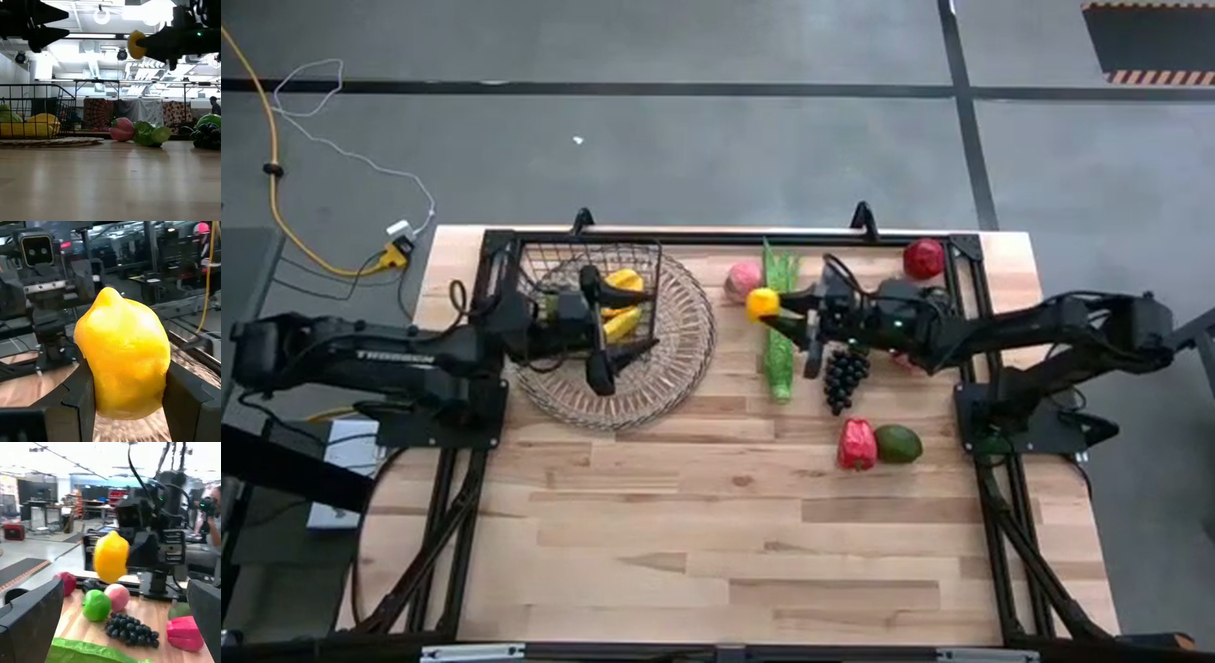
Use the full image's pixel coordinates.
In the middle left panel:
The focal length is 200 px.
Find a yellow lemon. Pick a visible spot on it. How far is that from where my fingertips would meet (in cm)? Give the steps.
Where the fingertips would meet: at (128, 365), depth ≈ 10.9 cm
Yellow lemon: at (122, 359), depth ≈ 8.5 cm
Ahead = object depth - fingertip depth = 8.5 - 10.9 = -2.4 cm
Right of the fingertips ≈ -0.5 cm
Down from the fingertips ≈ -0.7 cm
Distance = sqrt(ahead^2 + right^2 + down^2) = sqrt((-2.4)^2 + (-0.5)^2 + (-0.7)^2) = 2.5 cm
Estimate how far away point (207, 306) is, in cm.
319.3
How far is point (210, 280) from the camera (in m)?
2.486
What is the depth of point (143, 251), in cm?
346.1
